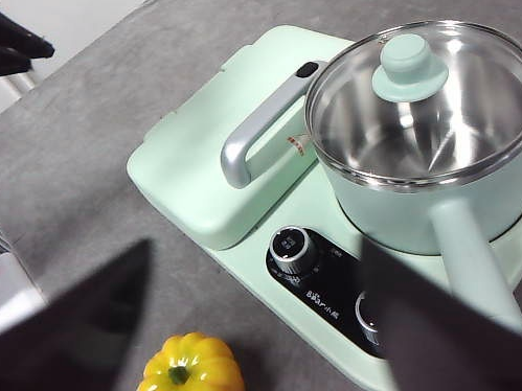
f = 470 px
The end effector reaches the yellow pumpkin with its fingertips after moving 1.7 in to the left, 8.4 in down and 6.6 in forward.
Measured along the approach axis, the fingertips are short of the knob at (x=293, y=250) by 8.1 in.
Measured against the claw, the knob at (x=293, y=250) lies right.
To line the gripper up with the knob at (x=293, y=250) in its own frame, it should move 1.2 in to the right and 5.5 in down.
